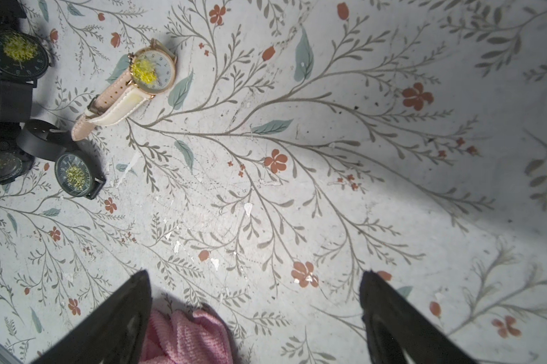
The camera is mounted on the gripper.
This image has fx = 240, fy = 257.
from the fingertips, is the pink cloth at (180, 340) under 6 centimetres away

no

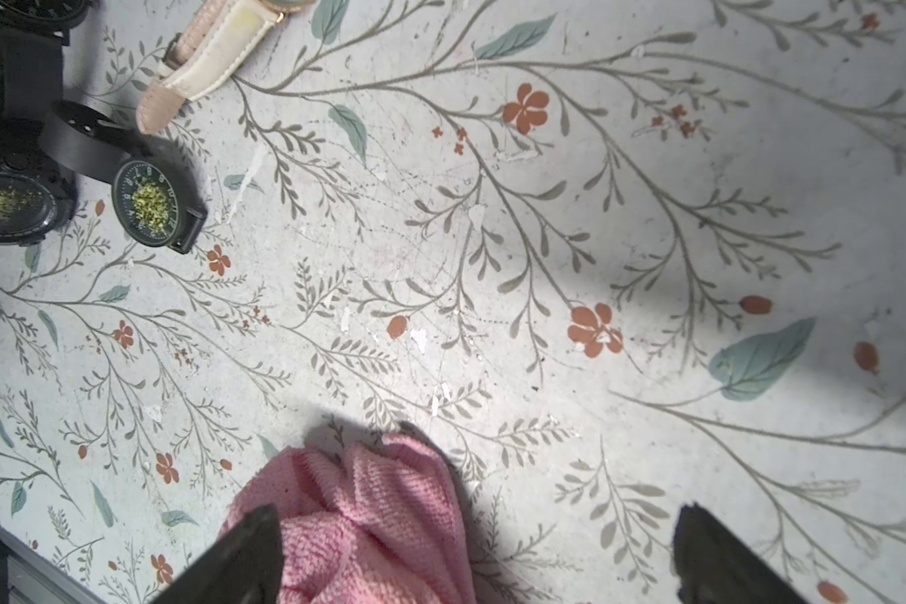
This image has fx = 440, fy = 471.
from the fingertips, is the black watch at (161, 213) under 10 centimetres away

no

